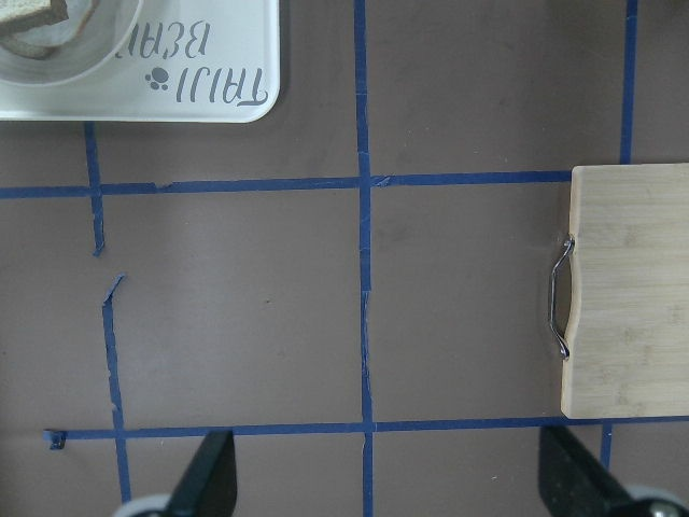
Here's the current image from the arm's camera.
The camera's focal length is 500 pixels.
Tell me how to nudge the arm so it's aiming right at the bread seen at (13,22). Use inches. Round it. Return JSON. Positive means right and up.
=> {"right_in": -11, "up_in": 9}
How far does the hand need to go straight ahead to be even with the bread seen at (13,22) (inches)? Round it. Return JSON.
=> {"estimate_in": 10}
